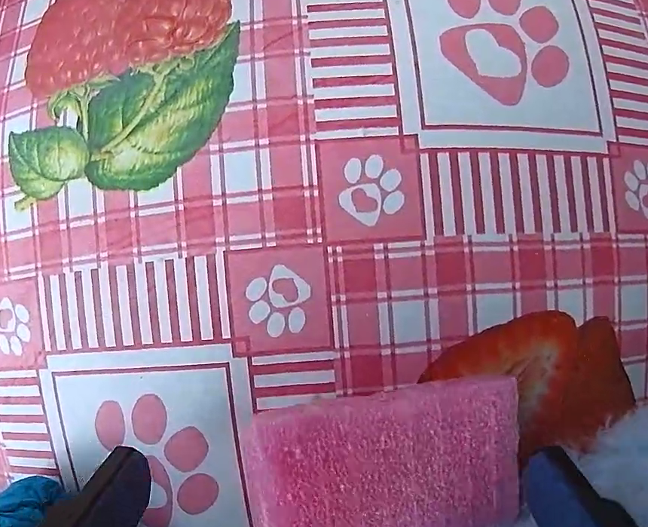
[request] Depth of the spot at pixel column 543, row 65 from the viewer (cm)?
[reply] The spot at pixel column 543, row 65 sits 12.9cm from the camera.
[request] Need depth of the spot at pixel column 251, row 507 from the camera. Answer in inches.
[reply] Measured from the camera, the spot at pixel column 251, row 507 is 5.0in away.
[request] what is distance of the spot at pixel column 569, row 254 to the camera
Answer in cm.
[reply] The spot at pixel column 569, row 254 has a depth from the camera of 12.8cm.
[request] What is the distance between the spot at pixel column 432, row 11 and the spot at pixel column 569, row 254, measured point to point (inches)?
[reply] The direct distance between the spot at pixel column 432, row 11 and the spot at pixel column 569, row 254 works out to 3.4in.
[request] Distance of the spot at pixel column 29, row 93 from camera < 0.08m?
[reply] Nope
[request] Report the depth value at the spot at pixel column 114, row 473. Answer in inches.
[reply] The depth of the spot at pixel column 114, row 473 is 3.5in.
